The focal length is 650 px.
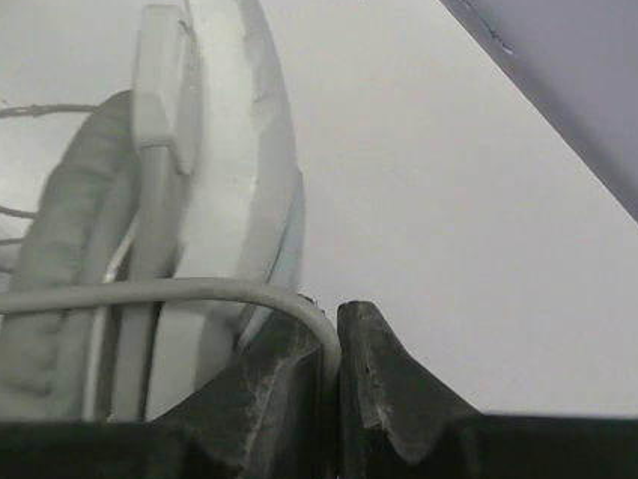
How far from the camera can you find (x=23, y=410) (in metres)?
0.126

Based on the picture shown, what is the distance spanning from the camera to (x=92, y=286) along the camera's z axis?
12.5 centimetres

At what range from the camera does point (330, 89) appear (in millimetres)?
598

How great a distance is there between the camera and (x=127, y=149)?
13.4cm

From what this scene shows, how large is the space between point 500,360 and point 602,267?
0.172m

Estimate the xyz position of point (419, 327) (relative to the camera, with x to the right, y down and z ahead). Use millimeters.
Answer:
(90, 79, 582)

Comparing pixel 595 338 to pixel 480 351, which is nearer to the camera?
pixel 480 351

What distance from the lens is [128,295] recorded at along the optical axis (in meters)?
0.123

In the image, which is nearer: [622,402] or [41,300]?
[41,300]

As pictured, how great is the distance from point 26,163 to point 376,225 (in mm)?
291

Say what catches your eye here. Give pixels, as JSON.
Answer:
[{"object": "pale cable", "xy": [85, 295]}]

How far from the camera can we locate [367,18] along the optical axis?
63.0 cm

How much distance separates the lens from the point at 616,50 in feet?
1.983

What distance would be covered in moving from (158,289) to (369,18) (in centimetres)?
56.3

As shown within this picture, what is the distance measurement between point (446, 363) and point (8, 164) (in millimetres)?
396

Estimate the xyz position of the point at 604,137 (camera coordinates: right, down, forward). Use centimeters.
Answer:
(31.0, -11.0, 68.9)

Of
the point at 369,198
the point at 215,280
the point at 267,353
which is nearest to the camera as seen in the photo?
the point at 267,353

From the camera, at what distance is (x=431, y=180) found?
0.620 m
